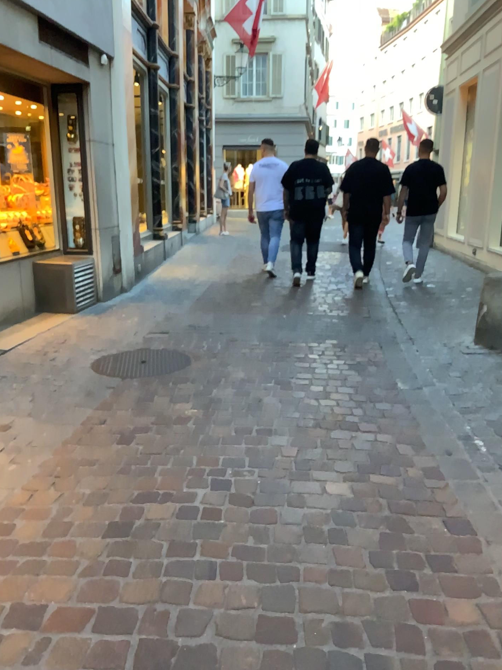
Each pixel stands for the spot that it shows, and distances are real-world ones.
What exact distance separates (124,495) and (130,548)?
372mm

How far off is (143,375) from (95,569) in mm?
1969

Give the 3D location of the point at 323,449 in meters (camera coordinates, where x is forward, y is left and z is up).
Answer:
(2.72, -0.35, -0.55)

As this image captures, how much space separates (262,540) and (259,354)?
2.28 m

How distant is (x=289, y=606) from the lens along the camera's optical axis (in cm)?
171

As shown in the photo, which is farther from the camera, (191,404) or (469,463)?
(191,404)

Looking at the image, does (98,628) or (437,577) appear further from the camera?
(437,577)

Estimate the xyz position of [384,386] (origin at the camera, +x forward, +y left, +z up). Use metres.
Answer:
(3.57, -0.84, -0.32)

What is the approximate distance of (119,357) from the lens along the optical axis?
4.18 meters

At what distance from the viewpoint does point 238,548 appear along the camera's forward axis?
78.1 inches

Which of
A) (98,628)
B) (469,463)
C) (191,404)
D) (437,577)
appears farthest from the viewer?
(191,404)

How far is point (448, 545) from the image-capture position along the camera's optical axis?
2.04 metres

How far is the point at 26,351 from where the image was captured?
4.32 m

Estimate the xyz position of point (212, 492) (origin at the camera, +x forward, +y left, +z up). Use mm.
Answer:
(2340, 159, -645)

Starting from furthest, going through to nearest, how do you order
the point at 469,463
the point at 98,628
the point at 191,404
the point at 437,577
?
the point at 191,404 → the point at 469,463 → the point at 437,577 → the point at 98,628

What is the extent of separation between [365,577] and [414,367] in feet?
7.54

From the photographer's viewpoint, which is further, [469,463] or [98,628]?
[469,463]

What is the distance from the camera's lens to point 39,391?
3488 mm

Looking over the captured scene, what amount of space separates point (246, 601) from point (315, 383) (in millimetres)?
1965

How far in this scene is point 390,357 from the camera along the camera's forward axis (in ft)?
13.8

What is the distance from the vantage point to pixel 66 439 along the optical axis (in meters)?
2.86

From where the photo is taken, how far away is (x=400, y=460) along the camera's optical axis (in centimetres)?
265

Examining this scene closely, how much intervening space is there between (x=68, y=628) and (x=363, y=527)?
107 centimetres
